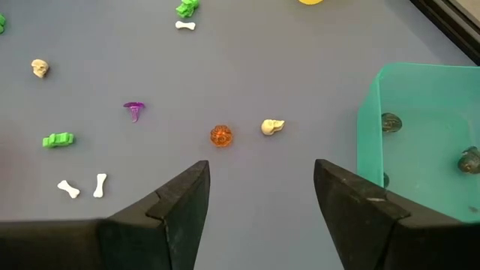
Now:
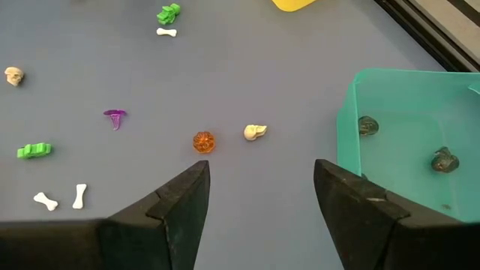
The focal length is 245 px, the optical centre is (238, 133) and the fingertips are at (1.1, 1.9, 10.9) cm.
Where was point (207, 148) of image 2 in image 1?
[224, 142]
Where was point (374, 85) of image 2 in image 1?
[399, 81]
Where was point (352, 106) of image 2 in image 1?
[375, 102]
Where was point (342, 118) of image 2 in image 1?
[363, 114]
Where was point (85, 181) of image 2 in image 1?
[105, 171]
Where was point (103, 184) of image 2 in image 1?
[122, 175]
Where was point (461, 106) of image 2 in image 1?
out of view
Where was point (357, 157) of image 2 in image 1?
[379, 155]
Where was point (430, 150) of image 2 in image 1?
[457, 150]
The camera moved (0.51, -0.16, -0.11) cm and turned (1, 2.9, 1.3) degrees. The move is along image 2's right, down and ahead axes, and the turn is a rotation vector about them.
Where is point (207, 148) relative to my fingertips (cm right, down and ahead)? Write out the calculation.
Match in image 1: (224, 142)
Lens distortion: small
Without the rotation = (224, 142) rotated by (-1, -2.9, -1.3) degrees = (212, 147)
Shift in x = 212 - 207 = 5 px, too small to triangulate
Depth by eye ~ 25.7 cm
Right of the camera = (x - centre x) * depth / focal length = (207 - 238) * 25.7 / 245 = -3.3 cm
Down from the camera = (y - centre y) * depth / focal length = (148 - 133) * 25.7 / 245 = 1.6 cm
Offset = (right, down, depth) - fingertips = (-3.3, 1.6, 25.7) - (1.1, 1.9, 10.9) = (-4.4, -0.3, 14.8) cm
Would closing now pinch that exact spot? no
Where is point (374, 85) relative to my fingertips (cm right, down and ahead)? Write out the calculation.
Match in image 1: (399, 81)
Lens distortion: small
Without the rotation = (399, 81) rotated by (-1, -2.9, -1.3) degrees = (380, 84)
Shift in x = 380 - 374 = 6 px, too small to triangulate
Depth by eye ~ 23.1 cm
Right of the camera = (x - centre x) * depth / focal length = (374 - 238) * 23.1 / 245 = 12.8 cm
Down from the camera = (y - centre y) * depth / focal length = (85 - 133) * 23.1 / 245 = -4.5 cm
Offset = (right, down, depth) - fingertips = (12.8, -4.5, 23.1) - (1.1, 1.9, 10.9) = (11.7, -6.4, 12.2) cm
Would closing now pinch that exact spot? no
